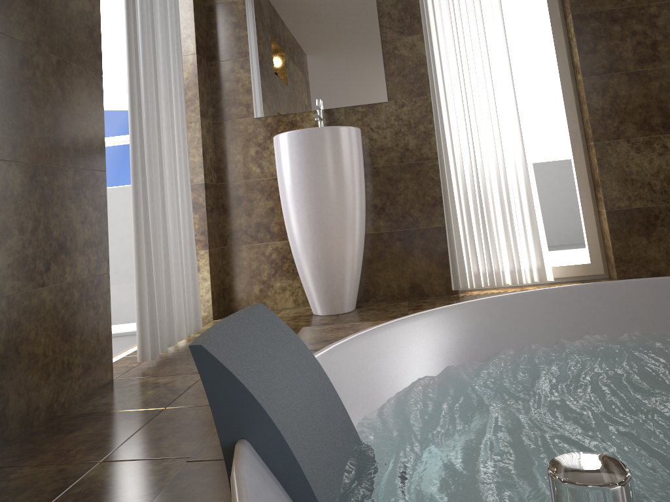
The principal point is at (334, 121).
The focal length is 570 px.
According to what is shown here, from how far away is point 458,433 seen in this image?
3.24 feet

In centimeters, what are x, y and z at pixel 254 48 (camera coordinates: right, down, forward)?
(-47, -43, 330)

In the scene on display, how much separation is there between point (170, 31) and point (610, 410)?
2.33 m

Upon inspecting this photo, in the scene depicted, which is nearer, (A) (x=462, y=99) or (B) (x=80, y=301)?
(B) (x=80, y=301)

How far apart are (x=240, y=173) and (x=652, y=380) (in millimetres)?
2387

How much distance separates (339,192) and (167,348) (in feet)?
3.30

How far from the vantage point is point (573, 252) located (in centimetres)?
459

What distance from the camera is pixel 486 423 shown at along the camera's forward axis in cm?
101

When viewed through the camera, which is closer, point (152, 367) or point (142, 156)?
point (152, 367)

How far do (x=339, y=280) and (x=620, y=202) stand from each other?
152 centimetres

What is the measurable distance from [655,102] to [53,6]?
2.86m

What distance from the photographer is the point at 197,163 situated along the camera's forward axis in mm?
3045

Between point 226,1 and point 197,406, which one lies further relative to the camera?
point 226,1

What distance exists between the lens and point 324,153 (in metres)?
2.72

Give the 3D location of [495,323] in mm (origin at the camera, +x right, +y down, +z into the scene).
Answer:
(433, 545, 1523)

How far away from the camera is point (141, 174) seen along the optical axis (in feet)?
7.15

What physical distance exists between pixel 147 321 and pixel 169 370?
0.21m

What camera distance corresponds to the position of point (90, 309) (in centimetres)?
184

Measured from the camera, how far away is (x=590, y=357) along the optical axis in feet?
4.44

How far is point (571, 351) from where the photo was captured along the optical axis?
55.4 inches

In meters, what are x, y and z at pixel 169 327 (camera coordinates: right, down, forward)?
(-0.66, 0.83, 2.27)

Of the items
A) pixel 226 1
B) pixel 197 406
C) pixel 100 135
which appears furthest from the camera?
pixel 226 1

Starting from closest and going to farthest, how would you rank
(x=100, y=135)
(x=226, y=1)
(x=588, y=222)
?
(x=100, y=135)
(x=588, y=222)
(x=226, y=1)
